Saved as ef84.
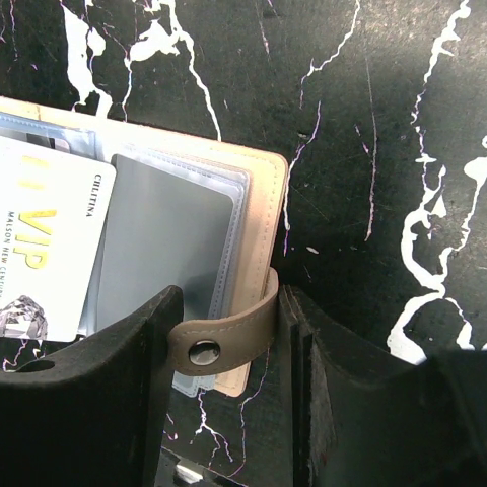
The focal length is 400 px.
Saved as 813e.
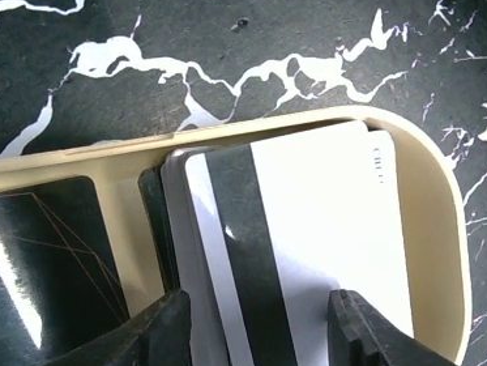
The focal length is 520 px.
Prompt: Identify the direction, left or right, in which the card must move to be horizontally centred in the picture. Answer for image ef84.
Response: right

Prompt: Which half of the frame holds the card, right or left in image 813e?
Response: left

